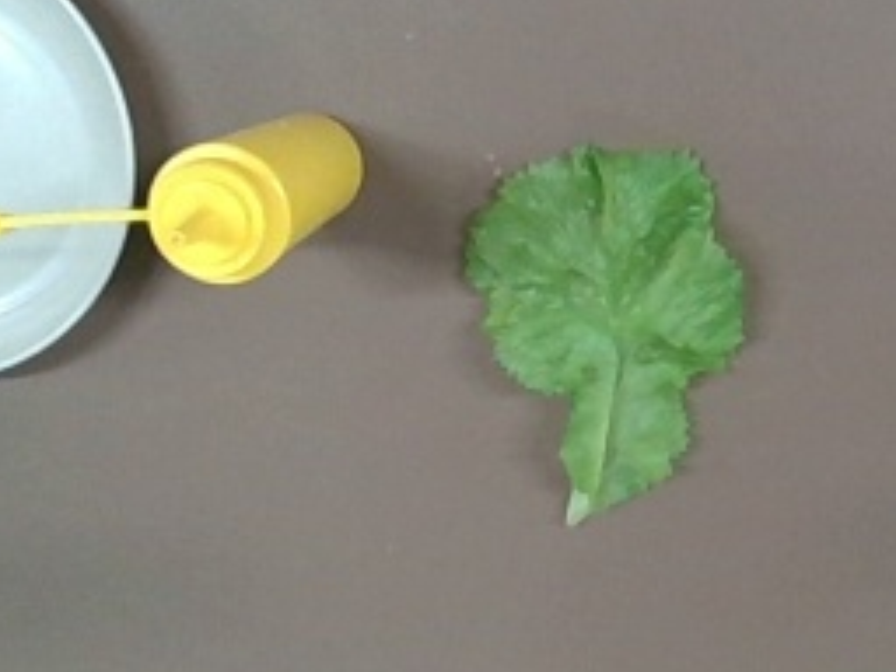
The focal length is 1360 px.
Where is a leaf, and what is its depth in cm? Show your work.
Position in the image: (603, 274)
Opposite edges: (555, 158), (682, 450)
Size in pixels = sqrt((682 - 555)^2 + (450 - 158)^2) = 318 px
Physical size ≈ 14.0 cm
Distance = focal length * physical size / size in pixels = 1360 * 14.0 / 318 = 59.9 cm
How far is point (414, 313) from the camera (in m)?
0.602
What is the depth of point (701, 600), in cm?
63.2
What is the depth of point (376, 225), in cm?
59.4
